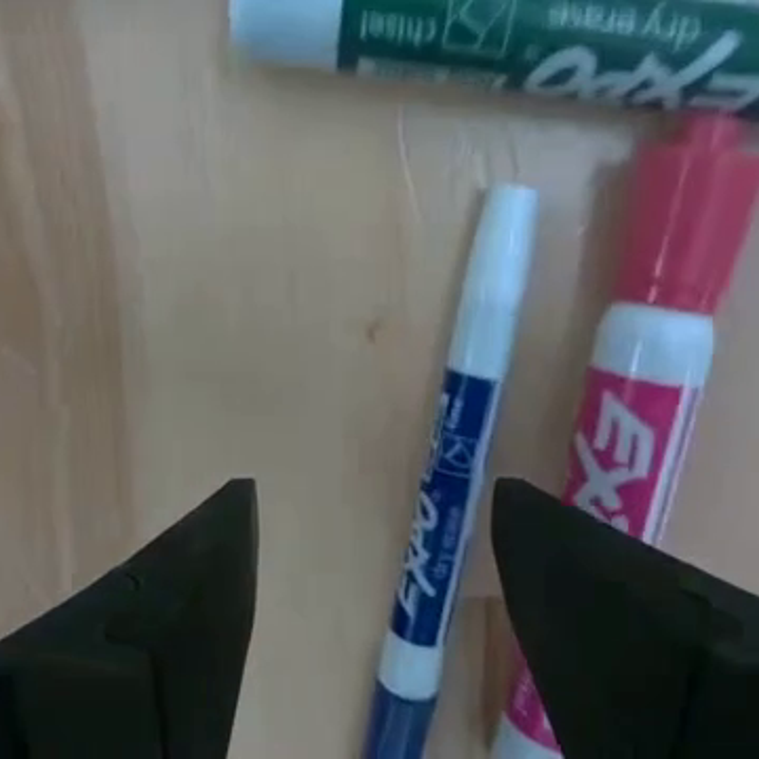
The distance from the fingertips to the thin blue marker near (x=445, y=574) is 2.0 centimeters.
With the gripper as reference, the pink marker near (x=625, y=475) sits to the right.
